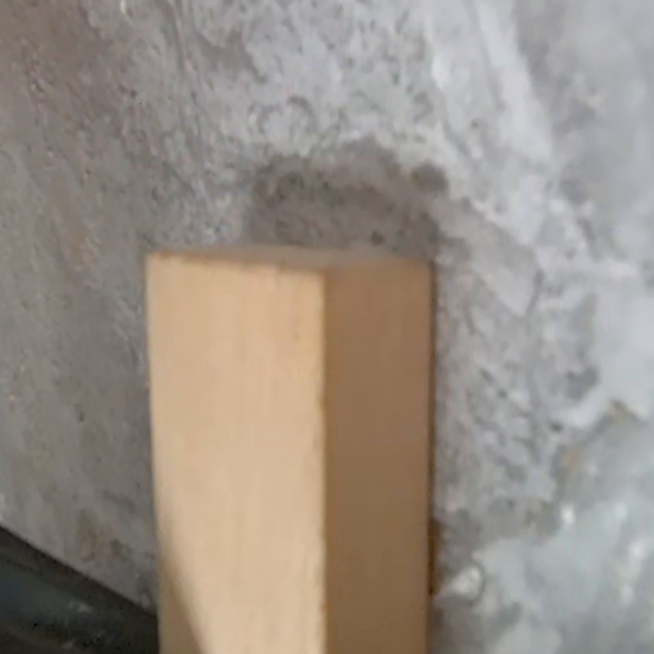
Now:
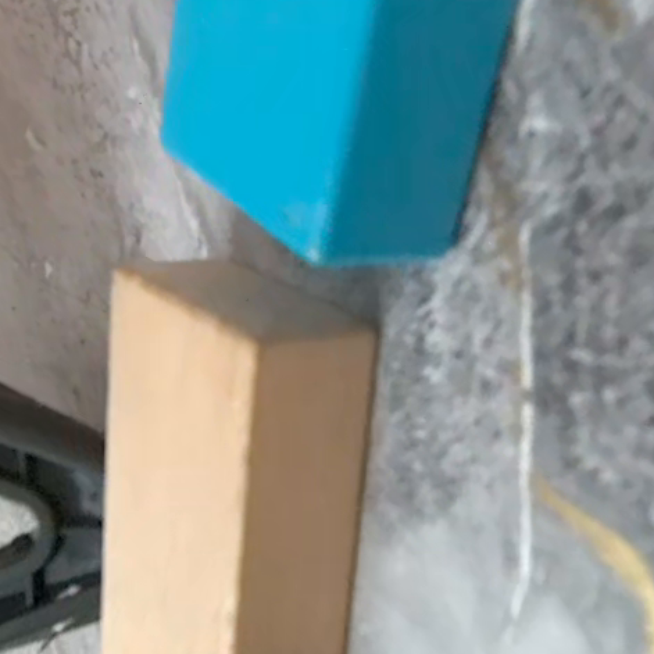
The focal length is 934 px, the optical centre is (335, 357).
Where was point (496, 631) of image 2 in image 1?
out of view
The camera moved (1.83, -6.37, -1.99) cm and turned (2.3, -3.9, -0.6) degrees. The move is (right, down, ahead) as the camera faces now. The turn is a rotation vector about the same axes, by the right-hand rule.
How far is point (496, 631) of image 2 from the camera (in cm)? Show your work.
Same point in image 1: out of view, so can't triangulate
Depth by eye ≈ 7.8 cm
